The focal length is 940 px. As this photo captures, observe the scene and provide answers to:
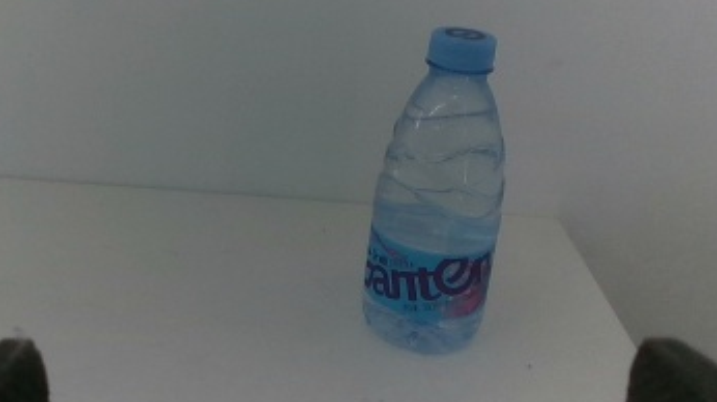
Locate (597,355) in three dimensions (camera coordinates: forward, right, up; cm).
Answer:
(51.5, 12.6, -8.2)

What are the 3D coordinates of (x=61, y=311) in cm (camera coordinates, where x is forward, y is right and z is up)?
(48.0, -15.4, -5.8)

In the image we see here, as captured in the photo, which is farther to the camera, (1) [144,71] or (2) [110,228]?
(1) [144,71]

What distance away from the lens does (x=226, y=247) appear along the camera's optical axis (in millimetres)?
565

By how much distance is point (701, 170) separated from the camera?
2.142 feet

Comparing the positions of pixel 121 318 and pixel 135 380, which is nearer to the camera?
pixel 135 380

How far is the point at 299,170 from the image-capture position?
0.639 meters

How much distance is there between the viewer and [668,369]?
0.362ft

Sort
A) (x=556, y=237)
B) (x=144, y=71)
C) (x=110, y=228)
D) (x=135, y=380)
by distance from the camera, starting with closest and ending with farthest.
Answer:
1. (x=135, y=380)
2. (x=110, y=228)
3. (x=144, y=71)
4. (x=556, y=237)

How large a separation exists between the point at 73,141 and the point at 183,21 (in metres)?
0.115

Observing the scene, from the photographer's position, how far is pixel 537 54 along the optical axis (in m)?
0.614

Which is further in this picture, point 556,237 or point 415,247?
point 556,237

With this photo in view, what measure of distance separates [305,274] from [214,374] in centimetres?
11.3

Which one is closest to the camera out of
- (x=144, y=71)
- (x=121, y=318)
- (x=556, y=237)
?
(x=121, y=318)

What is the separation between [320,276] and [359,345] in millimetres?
70

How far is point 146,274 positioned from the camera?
525 mm

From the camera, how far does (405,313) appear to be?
0.479m

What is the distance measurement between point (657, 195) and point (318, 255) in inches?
9.70

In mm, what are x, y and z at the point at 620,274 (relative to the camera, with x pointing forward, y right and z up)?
(684, 184, -51)

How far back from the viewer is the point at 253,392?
44.5cm

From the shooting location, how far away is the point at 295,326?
50.0 cm

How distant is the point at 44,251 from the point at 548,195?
336 mm
